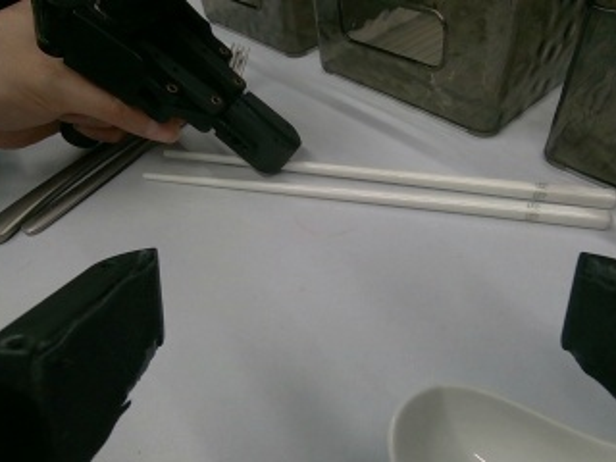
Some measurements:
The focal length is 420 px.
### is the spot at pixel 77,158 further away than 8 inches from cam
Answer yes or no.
yes

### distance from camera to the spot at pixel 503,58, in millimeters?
205 millimeters

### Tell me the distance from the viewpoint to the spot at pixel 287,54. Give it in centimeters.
34.5 centimeters

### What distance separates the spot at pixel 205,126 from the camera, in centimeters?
21.8 centimeters

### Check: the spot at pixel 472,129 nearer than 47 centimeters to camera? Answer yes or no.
yes

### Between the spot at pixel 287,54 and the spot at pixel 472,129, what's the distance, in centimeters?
17.7 centimeters

